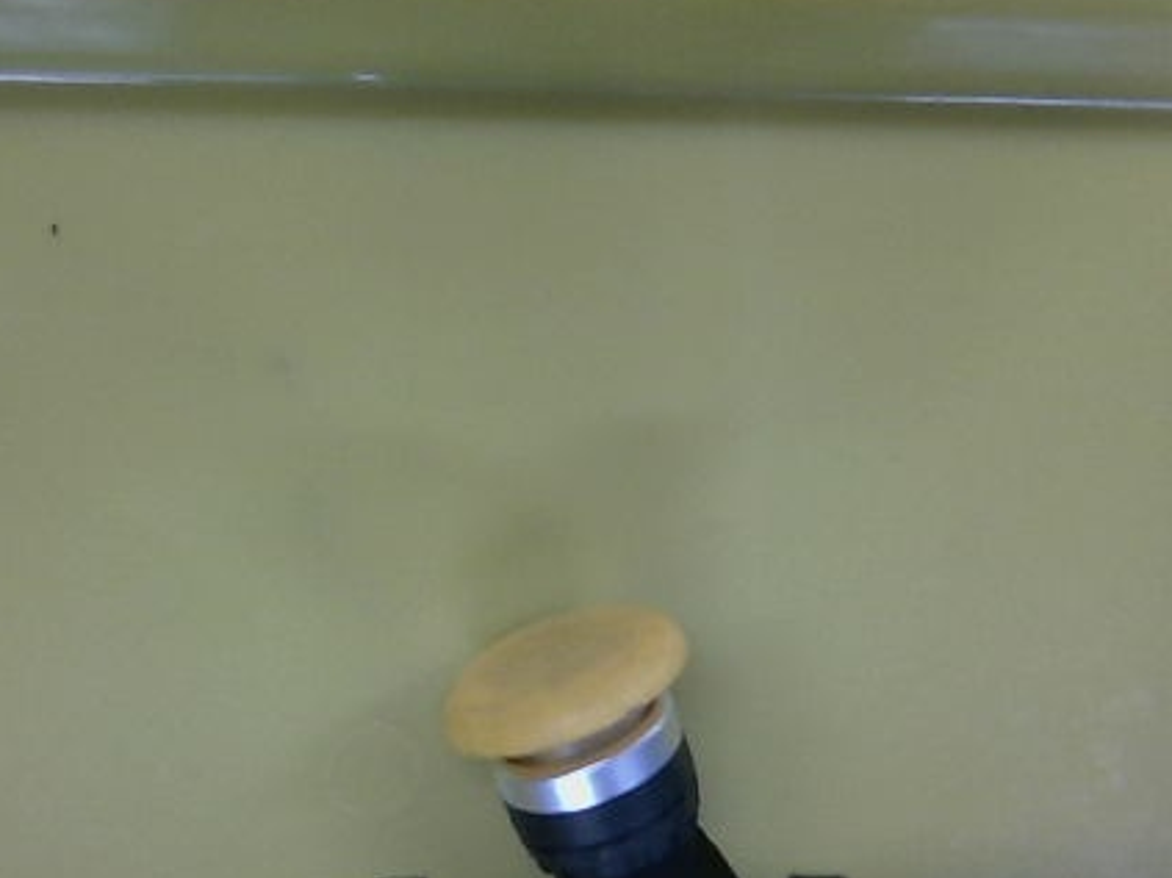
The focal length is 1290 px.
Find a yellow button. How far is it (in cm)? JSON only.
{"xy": [566, 677], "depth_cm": 18.7}
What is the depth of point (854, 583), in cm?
21.8
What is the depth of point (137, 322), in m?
0.192
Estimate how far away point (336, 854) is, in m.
0.211
